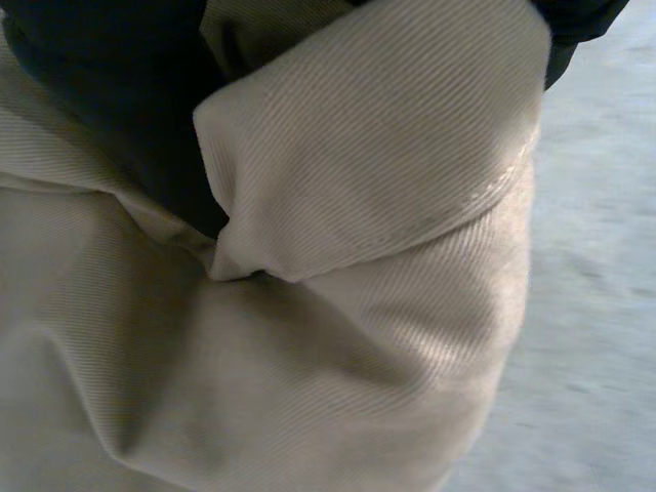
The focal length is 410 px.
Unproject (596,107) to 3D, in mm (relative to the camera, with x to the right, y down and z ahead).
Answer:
(401, -200, 591)

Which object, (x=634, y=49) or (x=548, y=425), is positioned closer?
(x=548, y=425)

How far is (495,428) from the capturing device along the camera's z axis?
485 mm

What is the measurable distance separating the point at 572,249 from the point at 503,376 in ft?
0.636

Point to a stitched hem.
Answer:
[482,194]

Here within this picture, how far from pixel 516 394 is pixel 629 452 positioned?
0.431 feet

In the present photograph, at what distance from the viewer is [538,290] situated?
1.724ft

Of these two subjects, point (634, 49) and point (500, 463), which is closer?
point (500, 463)

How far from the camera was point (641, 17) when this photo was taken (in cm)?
62.6

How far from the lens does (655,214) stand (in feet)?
1.752

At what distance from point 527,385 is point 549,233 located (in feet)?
0.670

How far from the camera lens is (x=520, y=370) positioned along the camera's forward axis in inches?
19.70

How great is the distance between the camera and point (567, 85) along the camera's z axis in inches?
23.91

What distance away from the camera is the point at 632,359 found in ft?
1.598

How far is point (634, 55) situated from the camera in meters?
0.607

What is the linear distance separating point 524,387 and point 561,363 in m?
0.056

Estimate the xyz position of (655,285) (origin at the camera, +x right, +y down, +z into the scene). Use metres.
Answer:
(0.421, 0.054, 0.508)

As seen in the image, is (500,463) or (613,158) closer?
(500,463)
